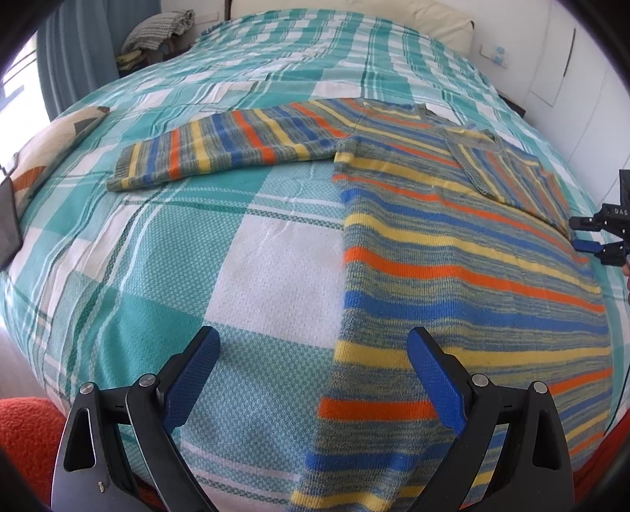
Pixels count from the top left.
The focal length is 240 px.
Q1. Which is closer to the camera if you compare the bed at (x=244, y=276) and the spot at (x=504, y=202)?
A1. The bed at (x=244, y=276).

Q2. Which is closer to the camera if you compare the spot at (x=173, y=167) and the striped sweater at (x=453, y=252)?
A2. The striped sweater at (x=453, y=252).

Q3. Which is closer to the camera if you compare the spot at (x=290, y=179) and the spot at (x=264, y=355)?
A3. The spot at (x=264, y=355).

